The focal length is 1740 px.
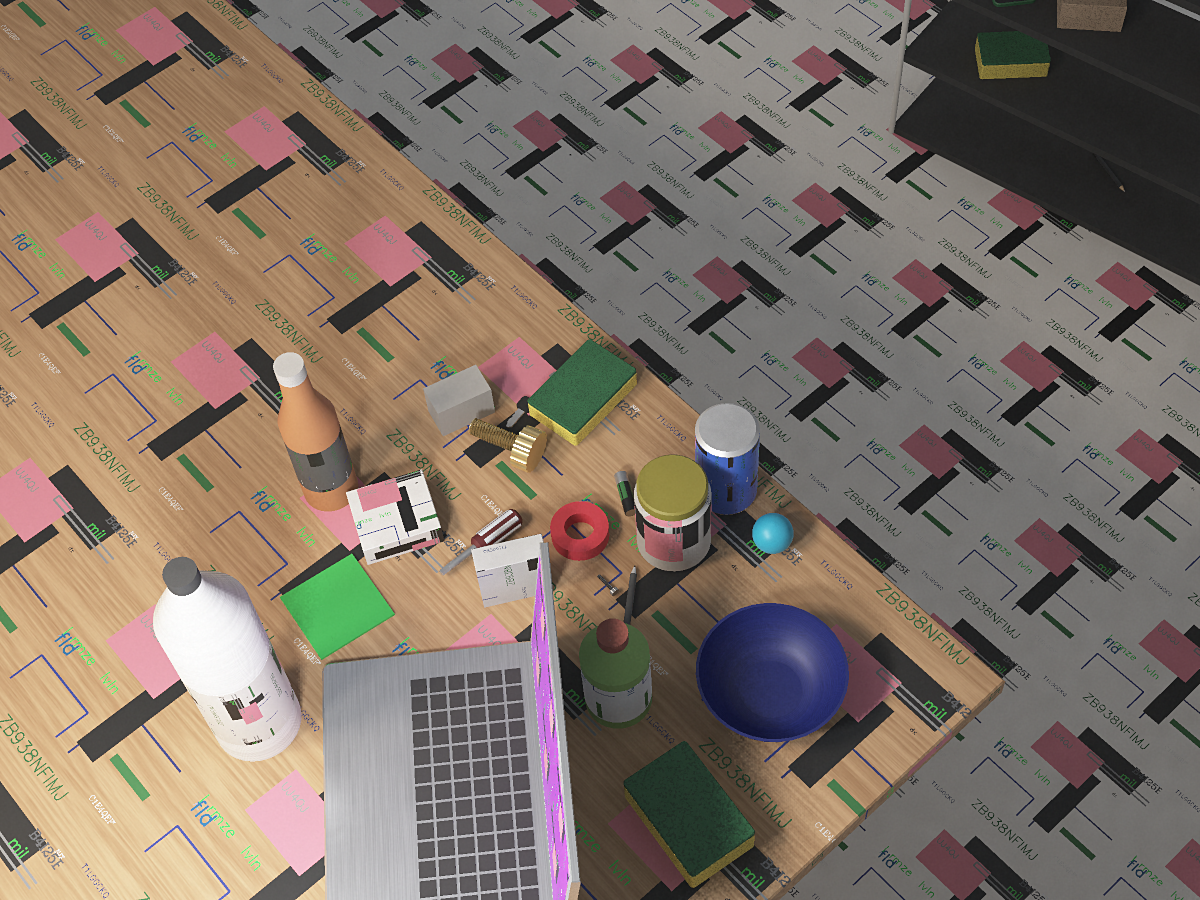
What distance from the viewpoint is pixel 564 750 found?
149.5 centimetres

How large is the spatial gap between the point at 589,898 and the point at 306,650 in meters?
0.39

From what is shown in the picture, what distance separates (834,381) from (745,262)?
0.958 feet

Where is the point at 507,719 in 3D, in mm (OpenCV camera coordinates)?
(-92, 267, 1724)

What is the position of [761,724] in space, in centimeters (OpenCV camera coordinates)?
(15.9, 27.1, 171.5)

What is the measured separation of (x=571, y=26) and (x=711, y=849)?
2.13 metres

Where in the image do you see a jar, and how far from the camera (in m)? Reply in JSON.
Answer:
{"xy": [673, 512], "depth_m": 1.722}

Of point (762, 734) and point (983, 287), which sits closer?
point (762, 734)

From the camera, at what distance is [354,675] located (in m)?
1.76

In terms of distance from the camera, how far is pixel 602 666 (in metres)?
1.64

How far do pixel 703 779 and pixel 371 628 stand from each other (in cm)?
38.6

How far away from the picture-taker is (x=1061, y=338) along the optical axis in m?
2.92

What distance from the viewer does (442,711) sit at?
173.1 cm

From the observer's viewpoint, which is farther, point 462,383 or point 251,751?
point 462,383

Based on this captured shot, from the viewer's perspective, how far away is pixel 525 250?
3082 millimetres

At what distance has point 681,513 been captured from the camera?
1722 mm

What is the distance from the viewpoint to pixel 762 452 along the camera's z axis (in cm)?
283.0

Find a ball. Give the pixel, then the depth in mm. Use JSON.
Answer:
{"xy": [772, 533], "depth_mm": 1791}

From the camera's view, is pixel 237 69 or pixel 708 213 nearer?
pixel 237 69
